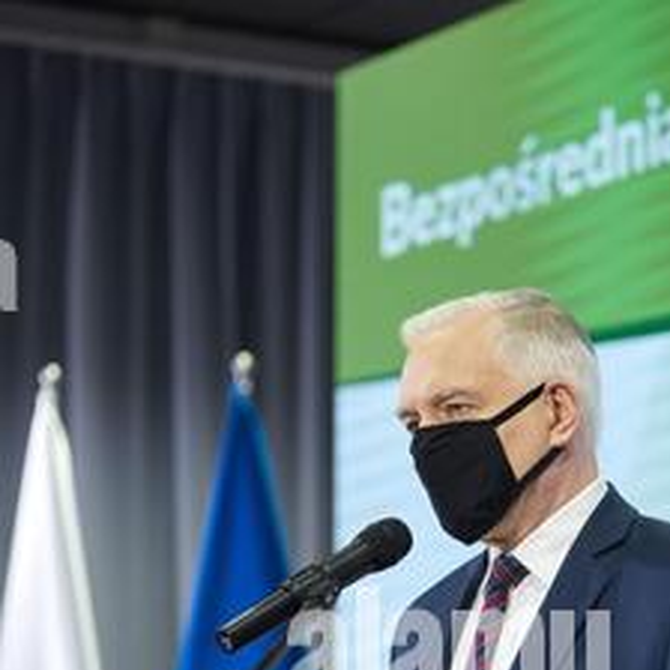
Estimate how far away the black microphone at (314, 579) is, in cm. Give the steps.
Edges: (218, 645), (410, 528)
Physical size parallel to the image plane ≈ 20.6 cm
Size in pixels = √((410 − 218)² + (645 − 528)²) = 225 px
Focal length ≈ 4860 px
Distance = focal length × physical size / size in pixels = 4860 × 20.6 / 225 = 445.0 cm
